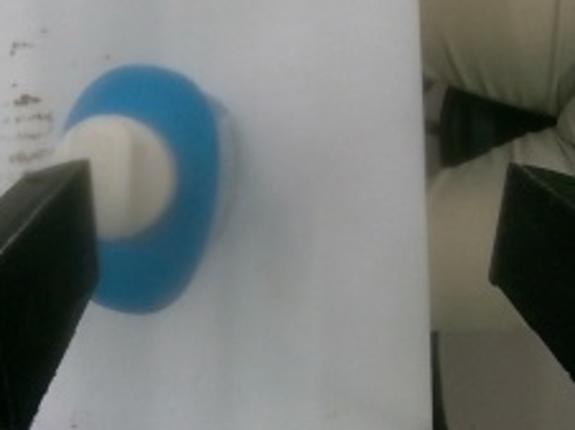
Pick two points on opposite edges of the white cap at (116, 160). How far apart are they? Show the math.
Real size ≈ 3.2 cm
Edges: (93, 117), (151, 225)
Size in the image = sqrt((151 - 93)^2 + (225 - 117)^2) = 123 px
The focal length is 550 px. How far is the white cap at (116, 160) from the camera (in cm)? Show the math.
Distance = focal length * real size / size in the image = 550 * 3.2 / 123 = 14.3 cm
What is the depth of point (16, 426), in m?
0.074
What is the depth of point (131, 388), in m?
0.341
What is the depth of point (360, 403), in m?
0.337
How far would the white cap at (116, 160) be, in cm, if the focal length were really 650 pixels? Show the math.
Distance = focal length * real size / size in the image = 650 * 3.2 / 123 = 16.9 cm
